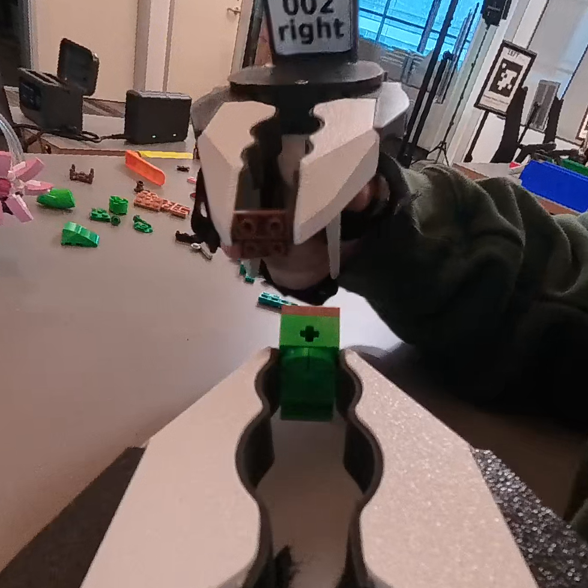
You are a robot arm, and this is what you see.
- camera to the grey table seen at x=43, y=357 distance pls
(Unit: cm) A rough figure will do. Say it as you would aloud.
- Twenty-five centimetres.
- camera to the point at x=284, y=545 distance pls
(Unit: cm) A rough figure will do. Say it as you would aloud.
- Eighteen centimetres.
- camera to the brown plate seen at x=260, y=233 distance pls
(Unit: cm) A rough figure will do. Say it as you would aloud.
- Fifteen centimetres.
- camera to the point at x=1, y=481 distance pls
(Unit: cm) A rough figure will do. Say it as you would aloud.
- Eighteen centimetres.
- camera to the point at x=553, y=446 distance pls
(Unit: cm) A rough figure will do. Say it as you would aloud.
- Thirty-one centimetres.
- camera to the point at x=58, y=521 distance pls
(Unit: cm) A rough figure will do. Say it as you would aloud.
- Seven centimetres.
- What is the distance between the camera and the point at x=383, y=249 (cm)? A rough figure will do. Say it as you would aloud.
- Thirty-one centimetres.
